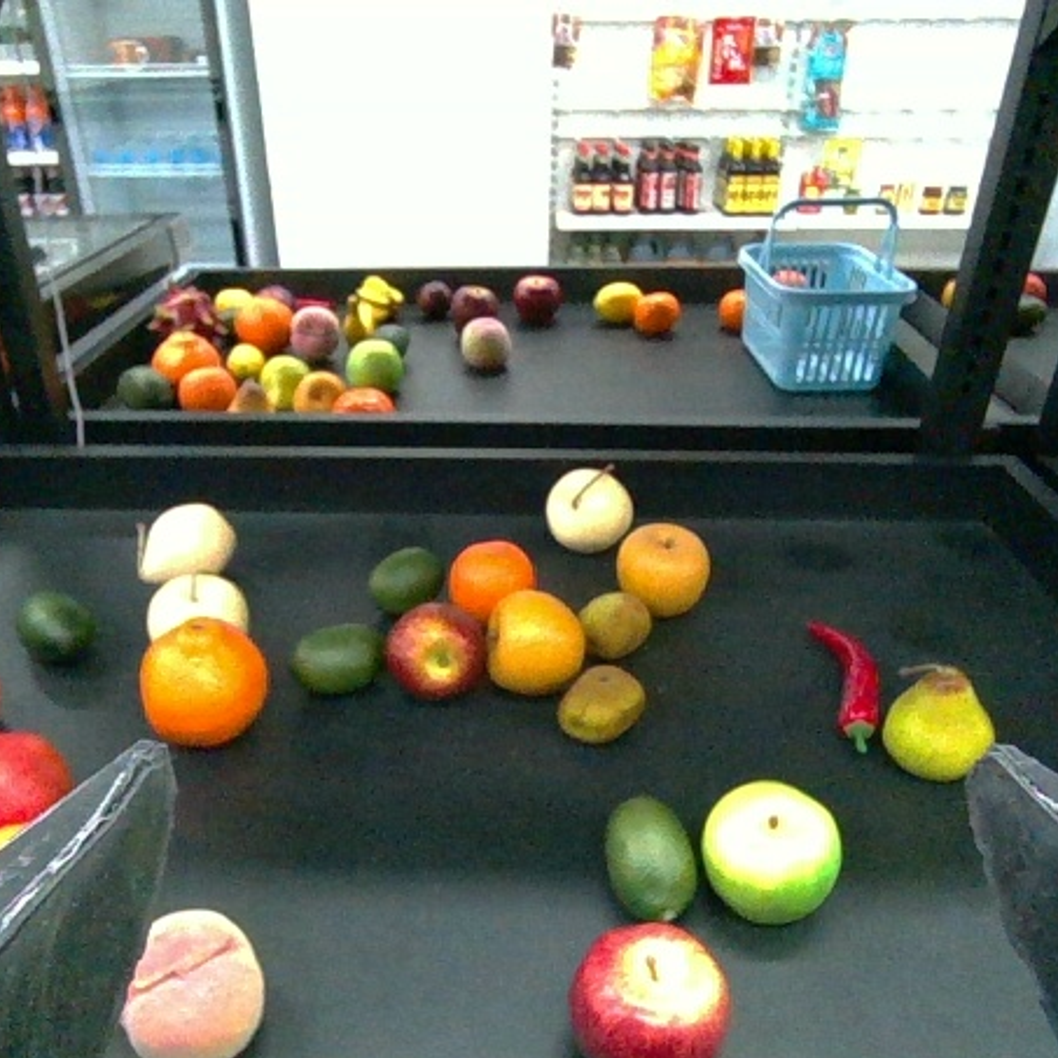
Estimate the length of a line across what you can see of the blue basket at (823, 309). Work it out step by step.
Real span: about 27.6 cm
Opposite edges: (746, 296), (914, 296)
Apparent span = 914 - 746 = 168 px
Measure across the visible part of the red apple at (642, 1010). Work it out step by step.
Real span: about 8.1 cm
Opposite edges: (571, 1010), (729, 1010)
Apparent span = 729 - 571 = 158 px
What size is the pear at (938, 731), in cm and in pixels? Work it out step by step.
Real span: about 8.5 cm
Opposite edges: (938, 664), (938, 781)
Apparent span = 781 - 664 = 117 px
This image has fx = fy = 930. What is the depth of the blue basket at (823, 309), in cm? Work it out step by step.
Depth = focal length * real span / apparent span = 930 * 27.6 / 168 = 152.8 cm
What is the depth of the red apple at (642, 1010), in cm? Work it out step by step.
Depth = focal length * real span / apparent span = 930 * 8.1 / 158 = 47.7 cm
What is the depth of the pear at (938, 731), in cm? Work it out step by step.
Depth = focal length * real span / apparent span = 930 * 8.5 / 117 = 67.6 cm
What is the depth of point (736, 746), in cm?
72.0
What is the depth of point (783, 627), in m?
0.860
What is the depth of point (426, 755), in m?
0.710
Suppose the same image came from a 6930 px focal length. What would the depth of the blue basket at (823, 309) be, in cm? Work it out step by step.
Depth = focal length * real span / apparent span = 6930 * 27.6 / 168 = 1138.5 cm
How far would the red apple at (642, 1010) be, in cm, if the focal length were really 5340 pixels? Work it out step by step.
Depth = focal length * real span / apparent span = 5340 * 8.1 / 158 = 273.8 cm
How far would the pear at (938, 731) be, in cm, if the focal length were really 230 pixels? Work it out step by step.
Depth = focal length * real span / apparent span = 230 * 8.5 / 117 = 16.7 cm
